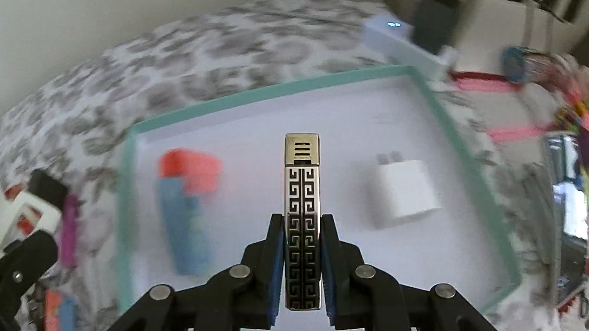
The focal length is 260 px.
Query: Jaw opening for the slim black-and-gold patterned lighter? Report lengths in metres.
Result: It's about 0.014 m across.
Query: From where this photo was taken, how far away is the slim black-and-gold patterned lighter? Report lengths in metres.
Result: 0.117 m or so.
